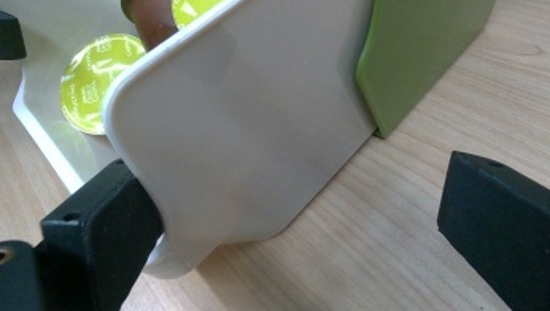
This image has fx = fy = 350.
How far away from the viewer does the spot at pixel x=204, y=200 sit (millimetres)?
Maybe 93 mm.
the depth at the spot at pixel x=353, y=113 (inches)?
The spot at pixel x=353, y=113 sits about 5.9 in away.
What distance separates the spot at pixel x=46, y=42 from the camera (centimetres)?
About 16.2 cm.
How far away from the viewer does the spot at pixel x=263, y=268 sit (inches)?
Depth: 6.0 in.
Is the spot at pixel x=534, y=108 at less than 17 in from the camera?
yes
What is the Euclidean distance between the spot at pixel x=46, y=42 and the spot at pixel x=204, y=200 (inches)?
It's about 5.2 in.
